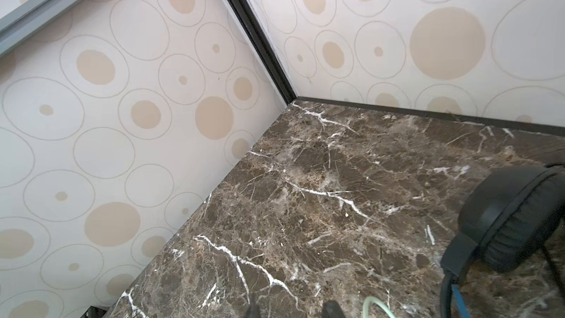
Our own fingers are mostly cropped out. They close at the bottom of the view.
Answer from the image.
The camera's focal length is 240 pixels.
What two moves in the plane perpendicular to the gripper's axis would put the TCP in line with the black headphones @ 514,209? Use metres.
Right 0.184 m and down 0.022 m.

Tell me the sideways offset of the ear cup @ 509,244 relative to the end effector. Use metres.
Right 0.182 m.

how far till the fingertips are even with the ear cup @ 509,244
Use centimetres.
9.0 cm.

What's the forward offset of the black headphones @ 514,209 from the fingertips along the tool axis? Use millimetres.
100 mm.

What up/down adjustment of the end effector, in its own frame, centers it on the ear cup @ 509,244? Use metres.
Down 0.048 m.

